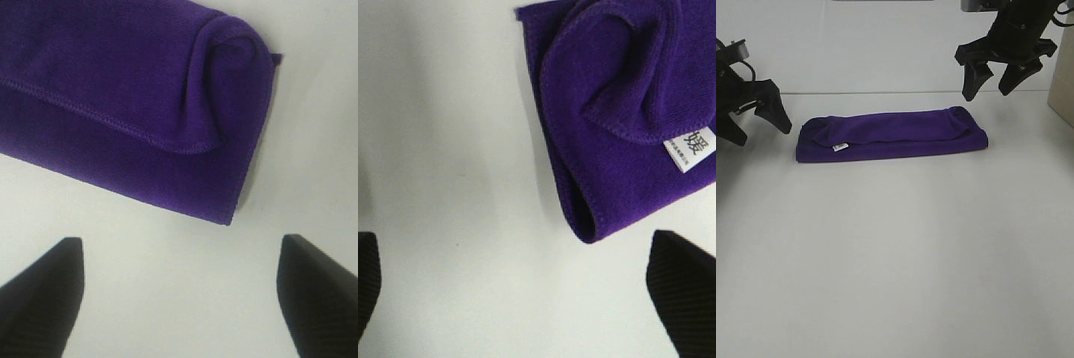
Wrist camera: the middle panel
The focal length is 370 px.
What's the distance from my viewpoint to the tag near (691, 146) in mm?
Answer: 221mm
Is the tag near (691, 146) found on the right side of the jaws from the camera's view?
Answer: yes
